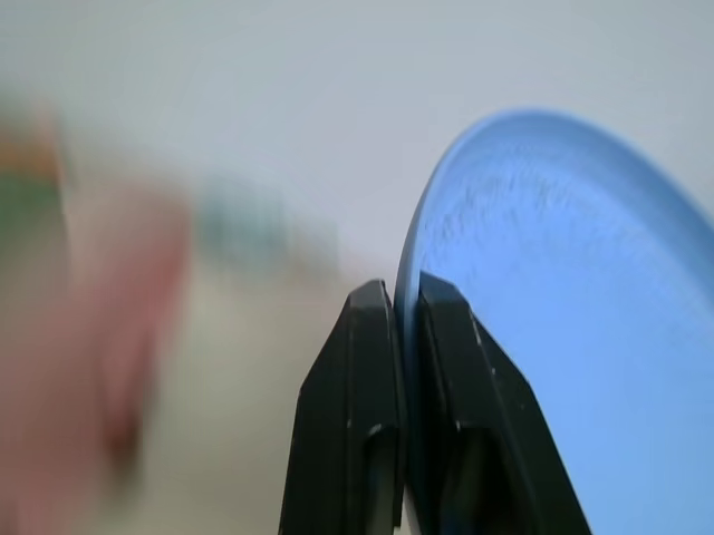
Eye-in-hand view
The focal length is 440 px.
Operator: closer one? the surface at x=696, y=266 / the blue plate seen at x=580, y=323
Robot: The nearer one is the blue plate seen at x=580, y=323.
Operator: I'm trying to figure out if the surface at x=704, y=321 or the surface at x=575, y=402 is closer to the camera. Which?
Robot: The surface at x=575, y=402 is nearer the lens.
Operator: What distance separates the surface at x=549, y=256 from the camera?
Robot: Its depth is about 14.9 cm.
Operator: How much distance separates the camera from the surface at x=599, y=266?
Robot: Maybe 16.5 cm.
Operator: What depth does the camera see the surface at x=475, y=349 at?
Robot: 7.1 cm from the camera.
